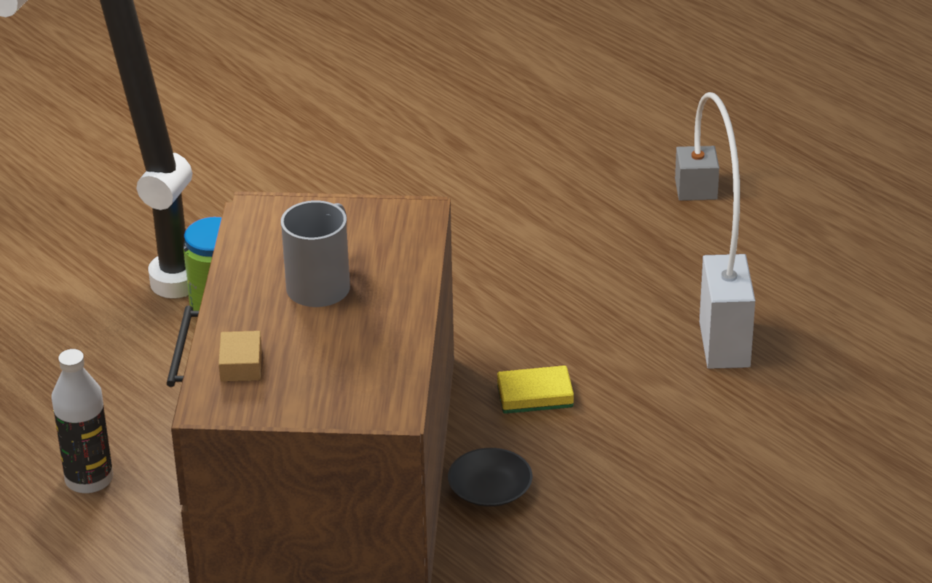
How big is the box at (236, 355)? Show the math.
True size ≈ 4.9 cm
Opposite edges: (219, 356), (260, 355)
Size in pixels = sqrt((260 - 219)^2 + (356 - 355)^2) = 41 px
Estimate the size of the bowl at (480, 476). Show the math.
True size ≈ 10.8 cm
Opposite edges: (448, 476), (531, 476)
Size in pixels = 531 - 448 = 83 px
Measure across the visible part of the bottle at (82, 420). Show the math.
True size ≈ 6.2 cm
Opposite edges: (56, 424), (105, 417)
Size in pixels = sqrt((105 - 56)^2 + (424 - 417)^2) = 49 px
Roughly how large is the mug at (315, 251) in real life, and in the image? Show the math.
True size ≈ 12.9 cm
Opposite edges: (313, 201), (318, 306)
Size in pixels = sqrt((318 - 313)^2 + (306 - 201)^2) = 105 px
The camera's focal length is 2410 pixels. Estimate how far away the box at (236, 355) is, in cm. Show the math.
Distance from the camera = focal length * true size / size in pixels = 2410 * 4.9 / 41 = 288.0 cm
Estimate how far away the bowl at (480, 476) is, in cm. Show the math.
Distance from the camera = focal length * true size / size in pixels = 2410 * 10.8 / 83 = 313.6 cm
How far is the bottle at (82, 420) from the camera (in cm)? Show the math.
Distance from the camera = focal length * true size / size in pixels = 2410 * 6.2 / 49 = 304.9 cm
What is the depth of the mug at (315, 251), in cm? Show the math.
Distance from the camera = focal length * true size / size in pixels = 2410 * 12.9 / 105 = 296.1 cm
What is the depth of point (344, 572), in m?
2.924
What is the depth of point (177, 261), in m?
3.409
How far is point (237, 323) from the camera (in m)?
2.950
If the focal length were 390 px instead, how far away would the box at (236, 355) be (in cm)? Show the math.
Distance from the camera = focal length * true size / size in pixels = 390 * 4.9 / 41 = 46.6 cm
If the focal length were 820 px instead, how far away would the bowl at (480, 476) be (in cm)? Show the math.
Distance from the camera = focal length * true size / size in pixels = 820 * 10.8 / 83 = 106.7 cm
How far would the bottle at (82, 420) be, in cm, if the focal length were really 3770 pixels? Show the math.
Distance from the camera = focal length * true size / size in pixels = 3770 * 6.2 / 49 = 477.0 cm
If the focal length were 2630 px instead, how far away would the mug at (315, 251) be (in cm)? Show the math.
Distance from the camera = focal length * true size / size in pixels = 2630 * 12.9 / 105 = 323.1 cm
